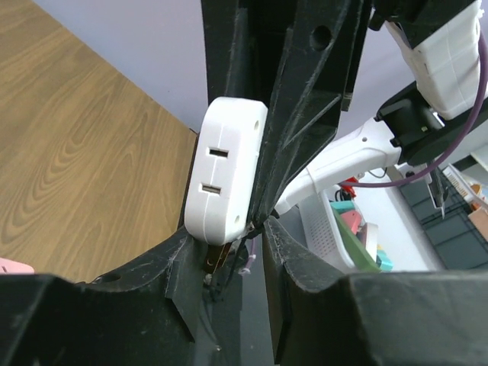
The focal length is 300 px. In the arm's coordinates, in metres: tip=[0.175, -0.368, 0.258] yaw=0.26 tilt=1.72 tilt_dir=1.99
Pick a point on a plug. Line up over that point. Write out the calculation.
Plug: at (232, 126)
Spot straight below the gripper: (234, 219)
Gap right in the image ≈ -0.041 m
Gap up in the image ≈ -0.015 m (measured parallel to the ground, though from here the point appears above the landing spot)
Image right, in the arm's axes = (cos(yaw), sin(yaw)) = (cos(0.26), sin(0.26)) = (0.966, 0.257)
Image up, in the arm's axes = (-sin(yaw), cos(yaw)) = (-0.257, 0.966)
Move = gap right × image right + gap up × image up = -0.041 × (0.966, 0.257) + (-0.015) × (-0.257, 0.966) = (-0.036, -0.025) m
Goal = tip + move = (0.175, -0.368) + (-0.036, -0.025) = (0.139, -0.393) m
Distance to move = √((-0.036)² + (-0.025)²) = 0.044 m
Lined up before moving (within 0.02 m)? 0.044 ≥ 0.02, so no
